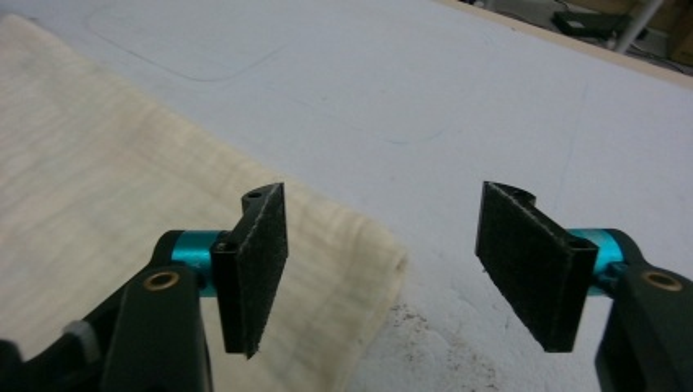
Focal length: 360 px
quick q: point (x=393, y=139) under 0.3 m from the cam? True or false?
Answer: True.
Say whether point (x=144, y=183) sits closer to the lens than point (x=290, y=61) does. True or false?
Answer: True.
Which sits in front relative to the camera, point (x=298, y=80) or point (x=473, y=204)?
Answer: Point (x=473, y=204).
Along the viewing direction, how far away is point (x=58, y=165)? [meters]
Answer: 0.172 m.
